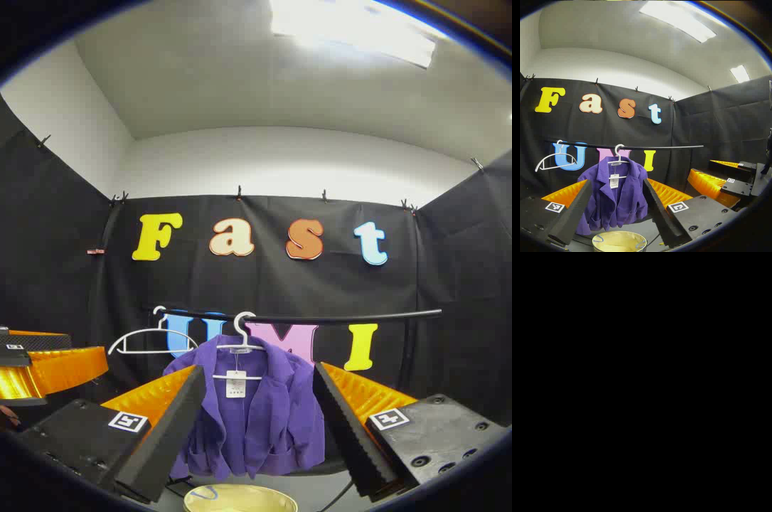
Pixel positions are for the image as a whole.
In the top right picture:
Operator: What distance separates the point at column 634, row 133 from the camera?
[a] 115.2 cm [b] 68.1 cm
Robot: a
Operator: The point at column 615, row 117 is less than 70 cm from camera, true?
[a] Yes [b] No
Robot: b
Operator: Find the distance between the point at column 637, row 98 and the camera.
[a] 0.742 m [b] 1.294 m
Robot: b
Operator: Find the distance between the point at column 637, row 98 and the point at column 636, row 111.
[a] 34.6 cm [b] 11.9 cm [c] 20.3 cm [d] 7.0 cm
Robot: c
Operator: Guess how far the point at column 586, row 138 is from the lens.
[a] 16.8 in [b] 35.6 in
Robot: b
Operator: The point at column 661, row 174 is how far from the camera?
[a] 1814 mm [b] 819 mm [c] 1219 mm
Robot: c
